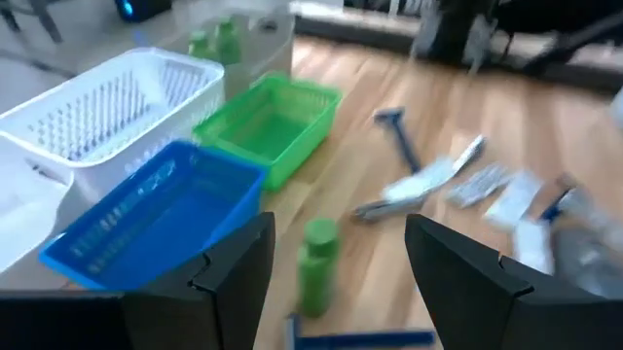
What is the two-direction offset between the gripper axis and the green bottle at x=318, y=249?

left 7 mm / down 52 mm

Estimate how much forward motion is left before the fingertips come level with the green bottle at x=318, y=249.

71 mm

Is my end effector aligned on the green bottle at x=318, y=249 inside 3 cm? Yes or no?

no

